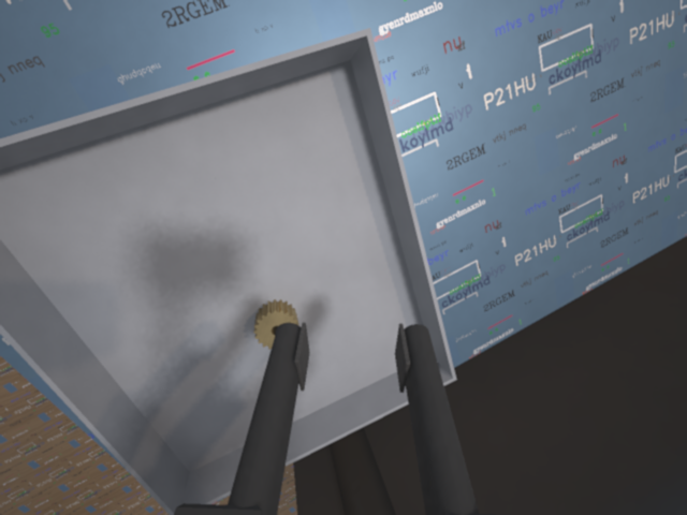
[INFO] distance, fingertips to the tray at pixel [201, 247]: 15.0 cm
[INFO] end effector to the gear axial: 6.7 cm
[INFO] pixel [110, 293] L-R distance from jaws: left 17.9 cm
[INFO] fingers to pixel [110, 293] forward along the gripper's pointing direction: 6.6 cm
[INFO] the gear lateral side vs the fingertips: left
